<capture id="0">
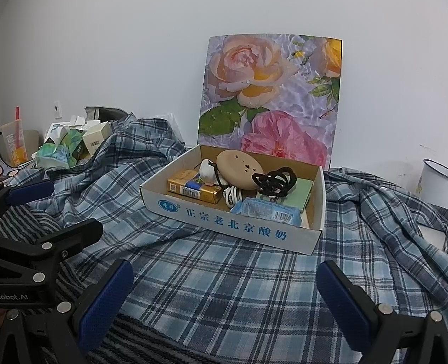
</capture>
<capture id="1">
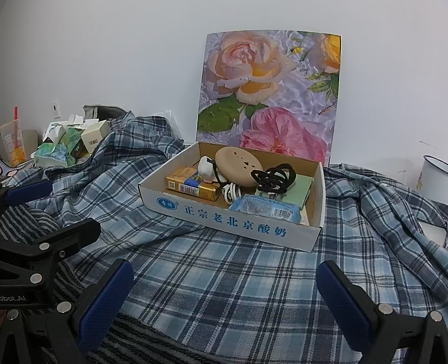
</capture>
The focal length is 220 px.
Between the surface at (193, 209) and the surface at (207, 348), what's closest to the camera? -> The surface at (207, 348)
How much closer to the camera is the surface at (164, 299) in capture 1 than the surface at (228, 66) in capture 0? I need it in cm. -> 25.7 cm
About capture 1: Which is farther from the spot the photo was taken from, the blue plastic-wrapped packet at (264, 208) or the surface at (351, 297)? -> The blue plastic-wrapped packet at (264, 208)
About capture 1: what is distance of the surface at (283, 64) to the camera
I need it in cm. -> 37.9 cm
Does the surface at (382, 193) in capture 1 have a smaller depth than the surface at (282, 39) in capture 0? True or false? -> True
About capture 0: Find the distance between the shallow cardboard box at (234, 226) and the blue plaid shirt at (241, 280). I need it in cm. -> 6.7 cm
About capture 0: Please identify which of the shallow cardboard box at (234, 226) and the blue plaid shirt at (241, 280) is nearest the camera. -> The blue plaid shirt
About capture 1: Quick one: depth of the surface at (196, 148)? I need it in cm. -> 41.9 cm
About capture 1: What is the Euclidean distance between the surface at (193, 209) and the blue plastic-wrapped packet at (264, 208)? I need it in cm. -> 8.4 cm
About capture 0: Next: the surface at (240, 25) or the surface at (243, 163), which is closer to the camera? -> The surface at (243, 163)
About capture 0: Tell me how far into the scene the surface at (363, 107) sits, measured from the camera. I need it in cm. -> 37.7 cm
